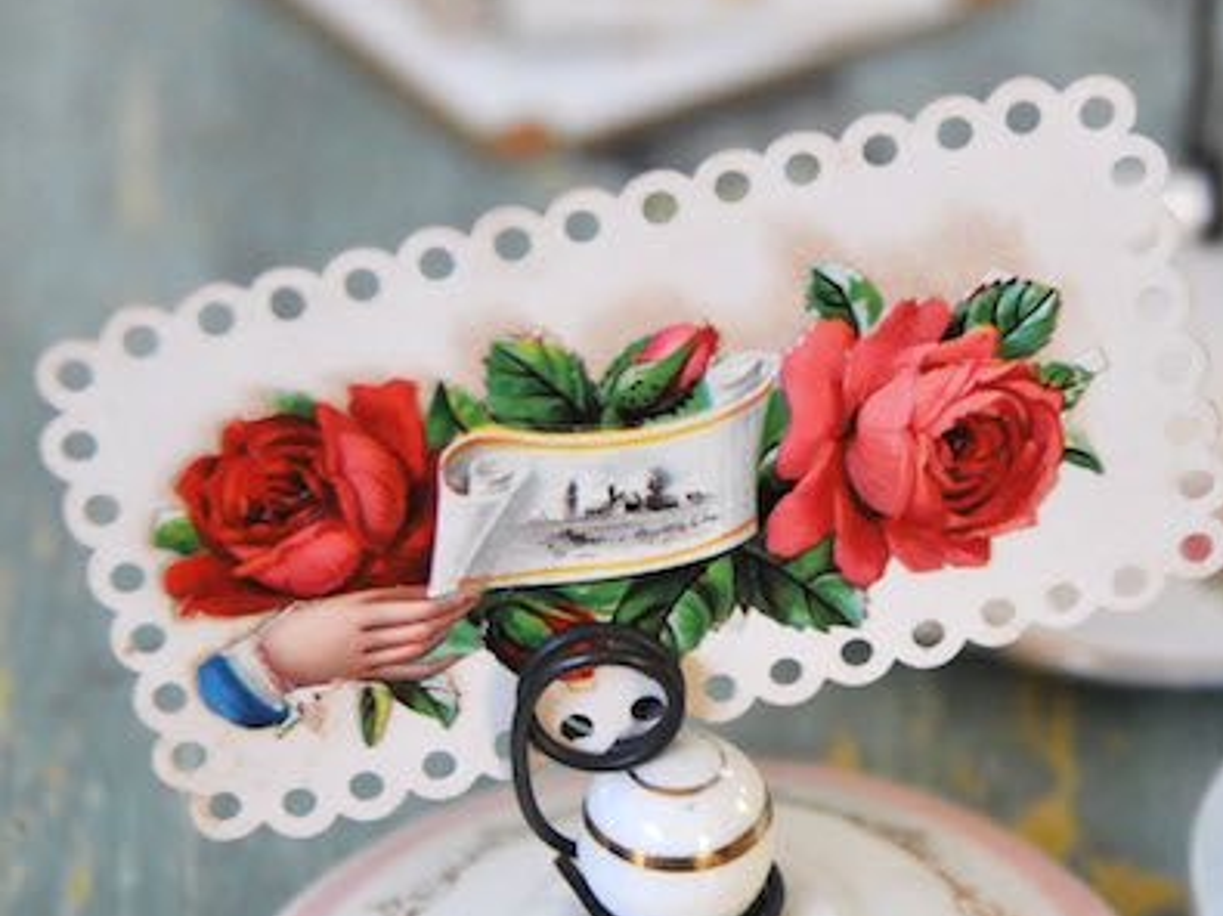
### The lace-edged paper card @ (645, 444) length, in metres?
0.091

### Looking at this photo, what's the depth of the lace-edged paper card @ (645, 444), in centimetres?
35.3

